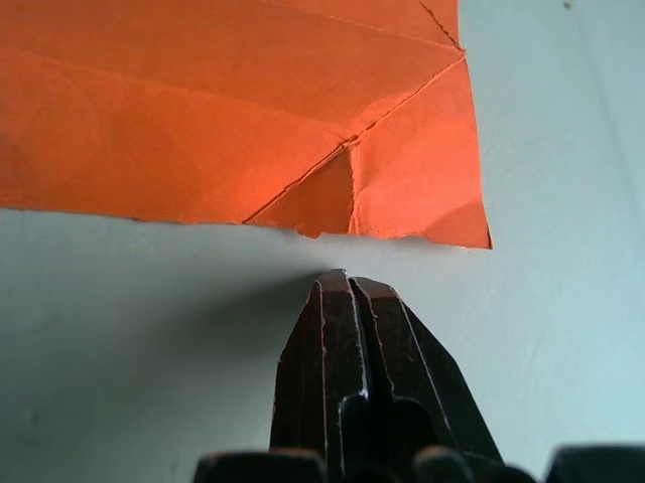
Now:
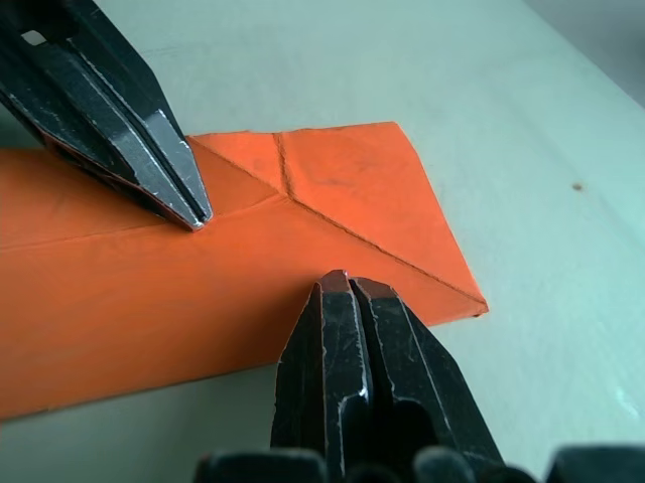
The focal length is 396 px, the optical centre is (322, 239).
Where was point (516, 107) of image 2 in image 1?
out of view
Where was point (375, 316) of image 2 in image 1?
on the gripper
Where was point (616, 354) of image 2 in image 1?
[540, 114]
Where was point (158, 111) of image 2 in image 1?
out of view
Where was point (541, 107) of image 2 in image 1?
out of view
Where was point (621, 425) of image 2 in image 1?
[524, 150]
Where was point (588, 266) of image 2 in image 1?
[548, 57]
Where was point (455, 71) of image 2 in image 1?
out of view
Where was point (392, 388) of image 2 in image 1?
on the gripper
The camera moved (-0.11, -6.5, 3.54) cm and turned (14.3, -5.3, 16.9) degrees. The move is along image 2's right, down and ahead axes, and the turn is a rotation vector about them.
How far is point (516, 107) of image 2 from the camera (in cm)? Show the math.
Same point in image 1: out of view, so can't triangulate
Estimated depth ≈ 15.7 cm
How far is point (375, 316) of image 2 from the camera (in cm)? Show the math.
Same point in image 1: it moves with the camera, so can't triangulate
Estimated depth ≈ 7.4 cm
